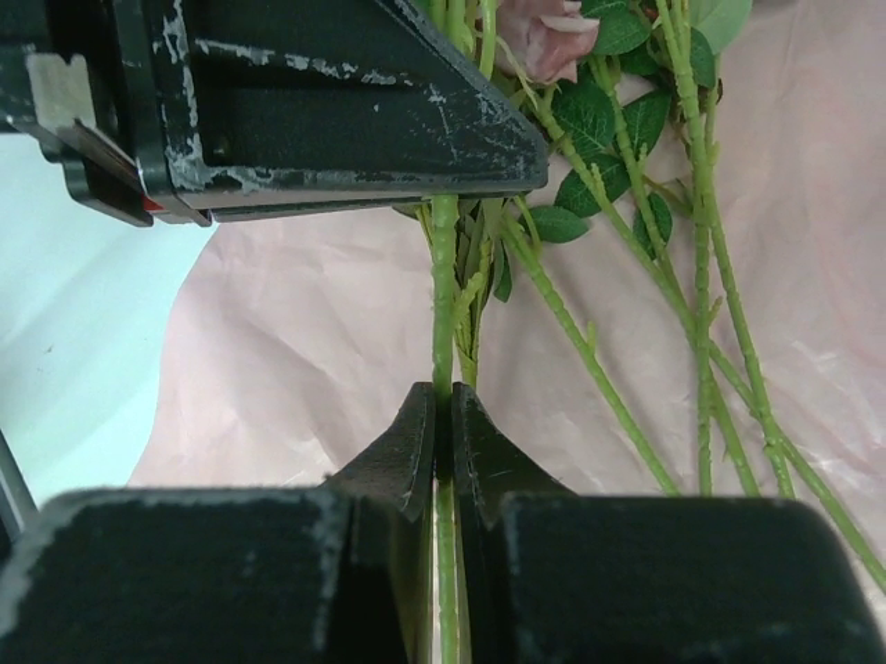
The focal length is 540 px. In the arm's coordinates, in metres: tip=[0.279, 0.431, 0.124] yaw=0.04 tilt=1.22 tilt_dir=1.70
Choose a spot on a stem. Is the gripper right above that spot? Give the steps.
Stem: at (512, 234)
Where the gripper would land: (503, 444)
Gap right in the image: about 0.011 m
Gap up in the image: about 0.096 m
Image right, in the arm's axes = (cos(yaw), sin(yaw)) = (cos(0.04), sin(0.04)) = (0.999, 0.040)
Image up, in the arm's axes = (-sin(yaw), cos(yaw)) = (-0.040, 0.999)
Move = gap right * image right + gap up * image up = 0.011 * (0.999, 0.040) + 0.096 * (-0.040, 0.999) = (0.007, 0.096) m
Goal = tip + move = (0.279, 0.431) + (0.007, 0.096) = (0.286, 0.527) m
Distance to move = sqrt(0.007^2 + 0.096^2) = 0.096 m
Lined up (within 0.02 m)? 0.096 >= 0.02, so no
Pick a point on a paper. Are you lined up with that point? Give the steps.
Paper: at (296, 349)
Where the gripper would land: (503, 444)
Gap right in the image: about -0.103 m
Gap up in the image: about 0.050 m
Image right, in the arm's axes = (cos(yaw), sin(yaw)) = (cos(0.04), sin(0.04)) = (0.999, 0.040)
Image up, in the arm's axes = (-sin(yaw), cos(yaw)) = (-0.040, 0.999)
Move = gap right * image right + gap up * image up = -0.103 * (0.999, 0.040) + 0.050 * (-0.040, 0.999) = (-0.105, 0.046) m
Goal = tip + move = (0.279, 0.431) + (-0.105, 0.046) = (0.174, 0.477) m
Distance to move = sqrt((-0.105)^2 + 0.046^2) = 0.115 m
Lined up (within 0.02 m)? 0.115 >= 0.02, so no
